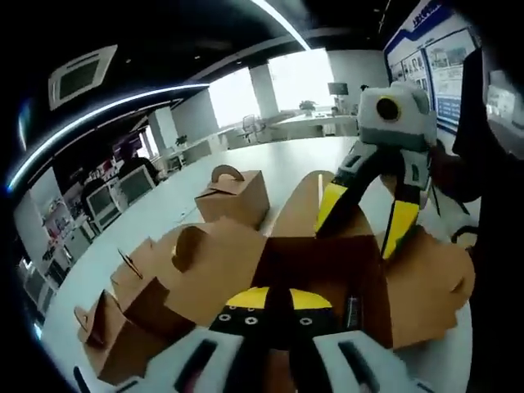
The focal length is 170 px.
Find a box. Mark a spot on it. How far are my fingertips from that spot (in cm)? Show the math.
Where the fingertips would meet: at (271, 278), depth ≈ 12.4 cm
Box: at (235, 194), depth ≈ 25.5 cm
Forward = object depth - fingertip depth = 25.5 - 12.4 = 13.1 cm
Right of the fingertips ≈ -5.7 cm
Down from the fingertips ≈ -7.6 cm
Distance = √(forward² + right² + down²) = √(13.1² + (-5.7)² + (-7.6)²) = 16.2 cm
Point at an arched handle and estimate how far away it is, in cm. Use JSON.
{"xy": [223, 169], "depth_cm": 28.9}
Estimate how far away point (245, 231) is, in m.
0.15
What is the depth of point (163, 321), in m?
0.13
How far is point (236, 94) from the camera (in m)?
3.88
